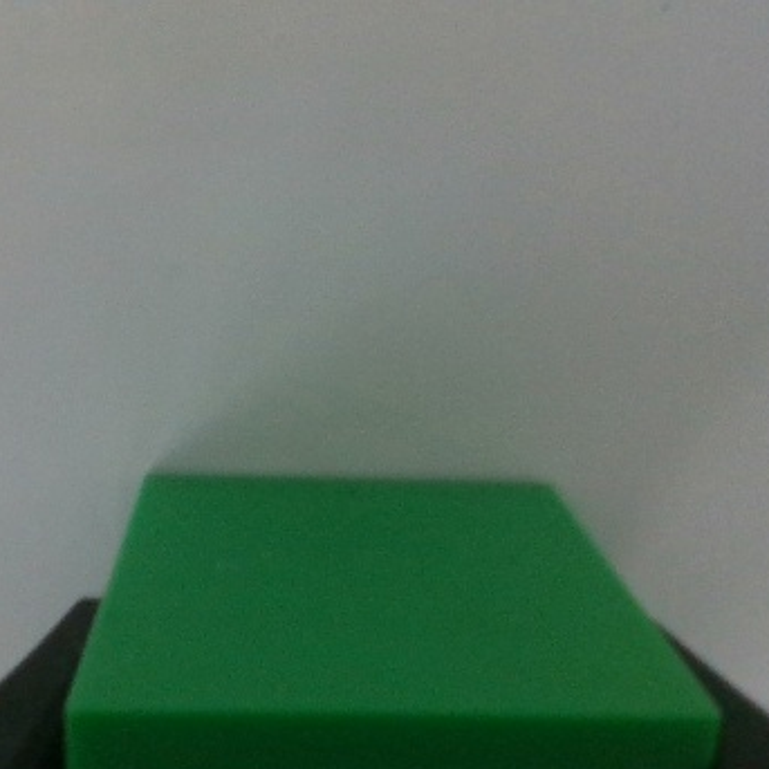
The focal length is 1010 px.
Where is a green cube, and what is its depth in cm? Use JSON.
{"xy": [386, 640], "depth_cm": 9.0}
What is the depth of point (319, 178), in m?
0.112
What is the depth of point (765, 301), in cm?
11.8
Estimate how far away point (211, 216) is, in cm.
11.2
